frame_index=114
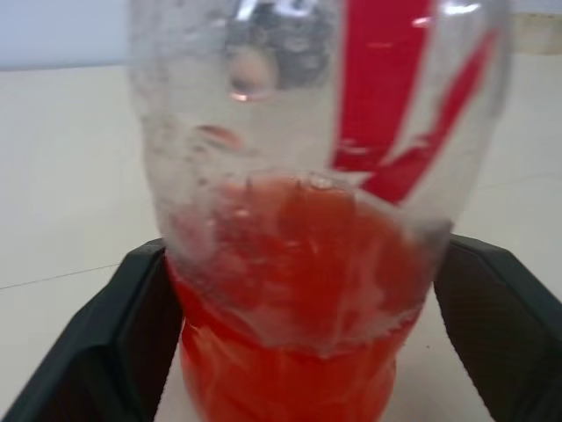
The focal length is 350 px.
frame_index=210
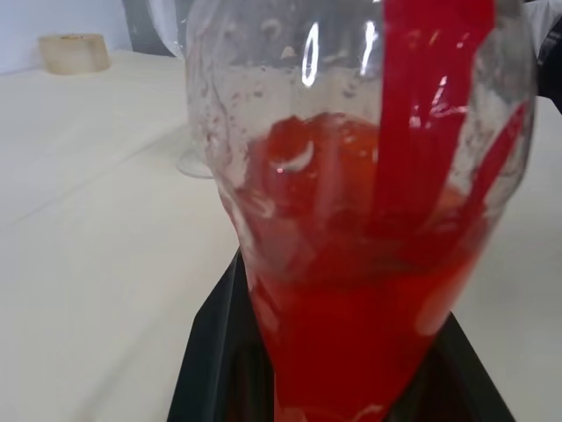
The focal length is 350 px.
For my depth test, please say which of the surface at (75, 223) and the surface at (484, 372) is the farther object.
surface at (75, 223)

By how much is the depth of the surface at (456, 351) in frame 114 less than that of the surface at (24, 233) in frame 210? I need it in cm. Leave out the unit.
15

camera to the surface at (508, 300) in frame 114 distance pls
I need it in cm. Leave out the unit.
6

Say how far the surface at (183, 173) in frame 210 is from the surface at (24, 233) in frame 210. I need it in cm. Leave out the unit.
12

